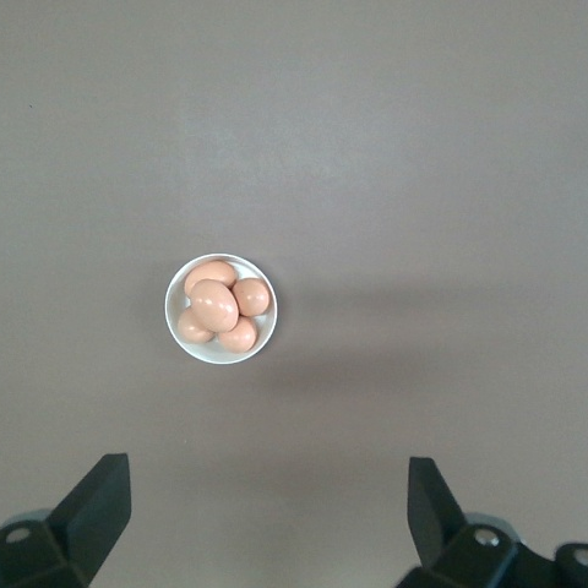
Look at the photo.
[request] Would moving right or moving left take the gripper away from the egg seen at (213, 305)?
A: left
B: right
[reply] B
[request] Which sideways move, left or right, lines the gripper up with the bowl seen at (211, 352)?
A: right
B: left
[reply] B
[request] Which vertical direction in the image leads the gripper toward the egg seen at (213, 305)?
A: down
B: up
[reply] B
